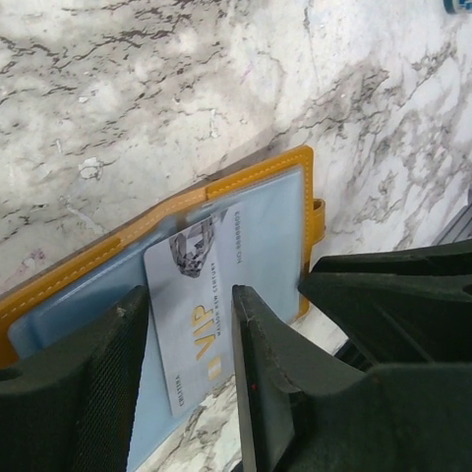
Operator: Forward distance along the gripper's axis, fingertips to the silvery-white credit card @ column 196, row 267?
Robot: 2.0 centimetres.
